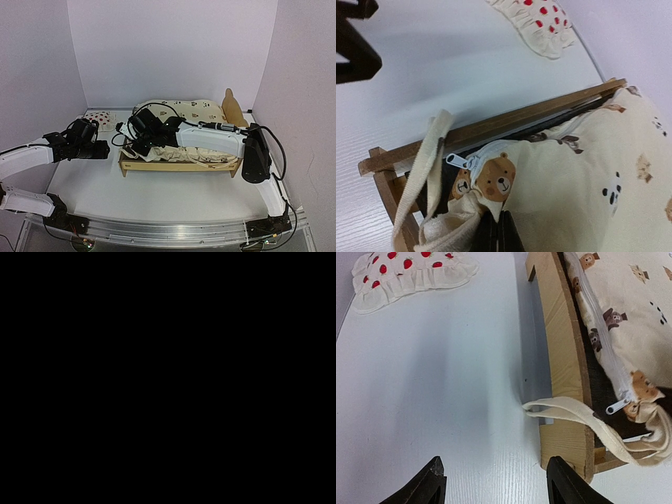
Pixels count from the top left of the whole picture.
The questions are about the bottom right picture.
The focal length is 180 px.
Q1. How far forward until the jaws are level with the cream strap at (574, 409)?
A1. 0.049 meters

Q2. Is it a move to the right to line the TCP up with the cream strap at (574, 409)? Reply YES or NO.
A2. YES

